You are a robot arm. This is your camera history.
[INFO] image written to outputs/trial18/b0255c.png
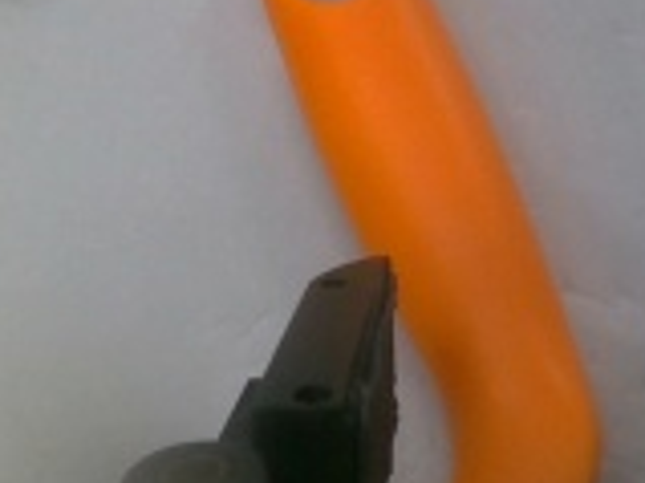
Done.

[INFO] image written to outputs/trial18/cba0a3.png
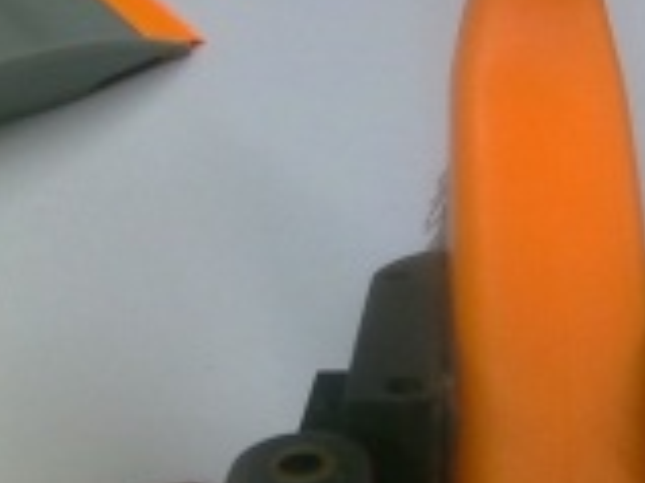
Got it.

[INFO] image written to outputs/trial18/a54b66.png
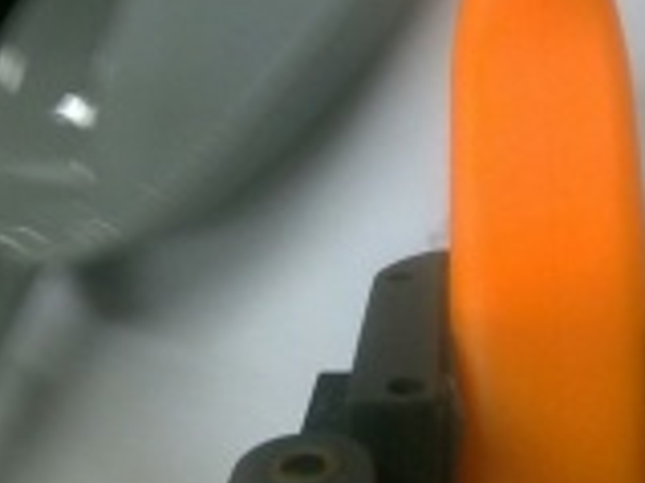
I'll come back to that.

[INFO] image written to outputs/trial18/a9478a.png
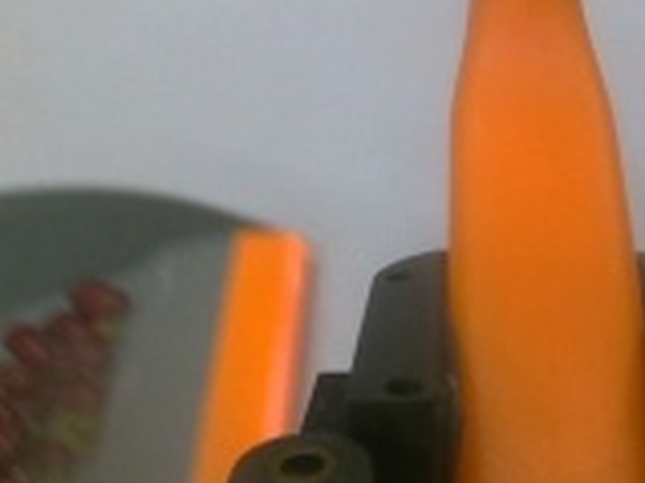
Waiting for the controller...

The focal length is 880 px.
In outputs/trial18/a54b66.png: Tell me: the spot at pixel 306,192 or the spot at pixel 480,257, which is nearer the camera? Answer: The spot at pixel 480,257
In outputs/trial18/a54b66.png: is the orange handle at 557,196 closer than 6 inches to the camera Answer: Yes
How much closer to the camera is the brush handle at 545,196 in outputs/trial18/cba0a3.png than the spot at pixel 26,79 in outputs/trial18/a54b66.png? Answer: 10.4 inches
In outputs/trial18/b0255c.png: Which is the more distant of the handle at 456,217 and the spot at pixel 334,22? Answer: The spot at pixel 334,22
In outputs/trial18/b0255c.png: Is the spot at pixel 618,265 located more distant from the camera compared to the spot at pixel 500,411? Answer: Yes
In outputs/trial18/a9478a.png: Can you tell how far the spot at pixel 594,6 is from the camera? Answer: 10.3 inches
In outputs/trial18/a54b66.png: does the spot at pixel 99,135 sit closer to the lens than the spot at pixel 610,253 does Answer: No
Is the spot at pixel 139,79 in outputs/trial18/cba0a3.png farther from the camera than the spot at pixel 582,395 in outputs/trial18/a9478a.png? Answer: Yes
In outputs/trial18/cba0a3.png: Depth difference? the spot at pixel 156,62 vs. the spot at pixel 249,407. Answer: 3.4 inches
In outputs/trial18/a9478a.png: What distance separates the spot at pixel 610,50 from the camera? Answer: 9.8 inches
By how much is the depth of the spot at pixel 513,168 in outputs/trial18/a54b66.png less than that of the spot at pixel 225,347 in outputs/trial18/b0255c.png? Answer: 2.2 inches
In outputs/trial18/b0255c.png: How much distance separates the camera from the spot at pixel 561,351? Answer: 3.9 inches
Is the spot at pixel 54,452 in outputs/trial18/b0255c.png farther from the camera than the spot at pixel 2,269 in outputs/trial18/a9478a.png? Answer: No
